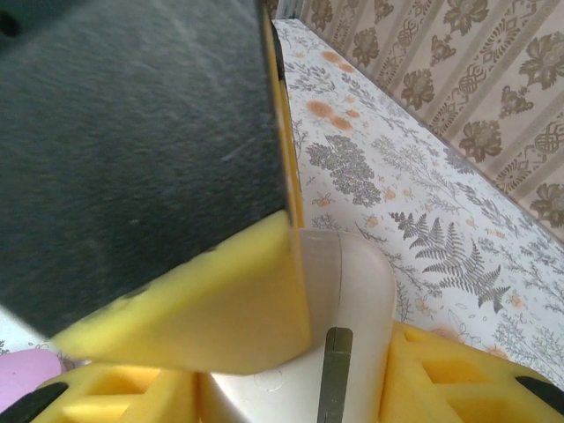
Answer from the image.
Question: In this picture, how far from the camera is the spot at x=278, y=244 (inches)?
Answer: approximately 1.9 inches

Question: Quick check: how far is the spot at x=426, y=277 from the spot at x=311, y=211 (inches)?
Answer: approximately 5.7 inches

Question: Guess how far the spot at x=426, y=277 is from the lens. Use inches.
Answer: approximately 14.7 inches

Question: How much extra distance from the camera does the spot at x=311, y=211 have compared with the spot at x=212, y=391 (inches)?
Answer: approximately 12.8 inches

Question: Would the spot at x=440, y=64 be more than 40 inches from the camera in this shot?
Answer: no

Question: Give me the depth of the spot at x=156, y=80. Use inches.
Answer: approximately 1.7 inches

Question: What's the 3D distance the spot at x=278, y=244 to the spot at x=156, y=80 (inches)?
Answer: approximately 1.0 inches

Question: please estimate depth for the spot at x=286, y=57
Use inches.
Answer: approximately 23.8 inches

